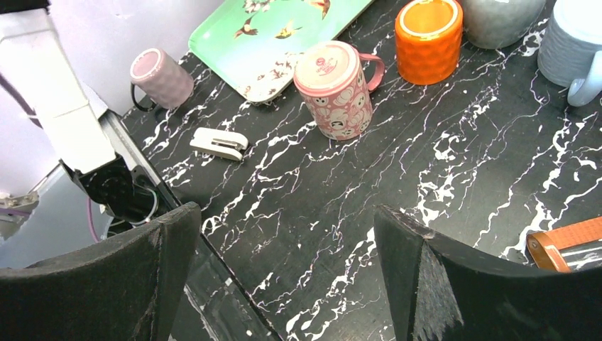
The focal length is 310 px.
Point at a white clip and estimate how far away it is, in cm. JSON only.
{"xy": [220, 143], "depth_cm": 51.7}
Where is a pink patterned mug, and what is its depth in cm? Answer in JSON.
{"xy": [334, 85], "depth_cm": 36.5}
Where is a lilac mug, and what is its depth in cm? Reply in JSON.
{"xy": [160, 75], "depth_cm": 56.7}
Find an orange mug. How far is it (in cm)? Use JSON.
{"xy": [429, 28], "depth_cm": 39.1}
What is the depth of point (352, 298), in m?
0.377
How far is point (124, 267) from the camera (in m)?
0.084
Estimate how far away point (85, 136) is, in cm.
39.8
